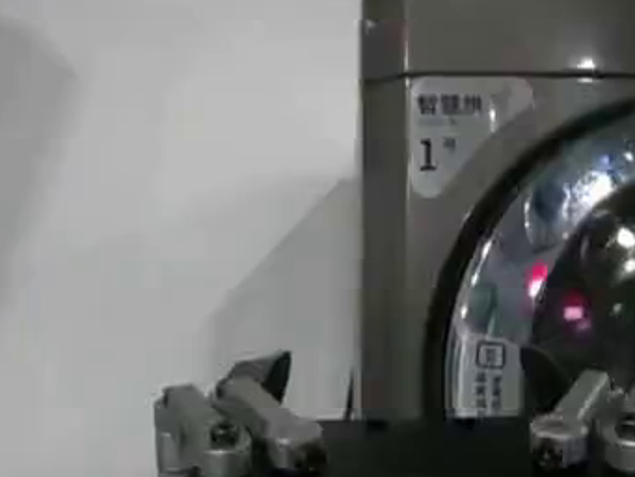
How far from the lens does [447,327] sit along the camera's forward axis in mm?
542

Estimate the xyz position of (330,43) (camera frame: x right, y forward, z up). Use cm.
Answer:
(3.5, 150.8, 48.0)

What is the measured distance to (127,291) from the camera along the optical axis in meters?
1.406

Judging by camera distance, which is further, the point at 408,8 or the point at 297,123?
the point at 297,123

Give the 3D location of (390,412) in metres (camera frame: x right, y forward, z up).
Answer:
(0.069, 0.572, -0.162)

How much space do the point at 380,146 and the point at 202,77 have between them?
0.983 m

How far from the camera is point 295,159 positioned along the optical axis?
1.453m

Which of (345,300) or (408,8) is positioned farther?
(345,300)

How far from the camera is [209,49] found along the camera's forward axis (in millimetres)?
1513

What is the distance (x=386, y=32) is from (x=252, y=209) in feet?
2.751

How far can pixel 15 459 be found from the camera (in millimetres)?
1347

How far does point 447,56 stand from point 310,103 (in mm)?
889

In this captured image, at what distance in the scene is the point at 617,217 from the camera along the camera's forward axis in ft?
1.862

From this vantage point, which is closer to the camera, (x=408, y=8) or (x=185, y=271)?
(x=408, y=8)

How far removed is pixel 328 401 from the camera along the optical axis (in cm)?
134.0

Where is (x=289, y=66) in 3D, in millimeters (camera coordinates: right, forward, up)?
(-64, 1499, 418)

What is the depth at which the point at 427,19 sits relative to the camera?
0.622 meters

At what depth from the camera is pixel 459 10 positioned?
2.034ft

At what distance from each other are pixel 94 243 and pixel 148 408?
384 mm

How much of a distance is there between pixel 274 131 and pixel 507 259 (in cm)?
100.6

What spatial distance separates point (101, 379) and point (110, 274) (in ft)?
0.733
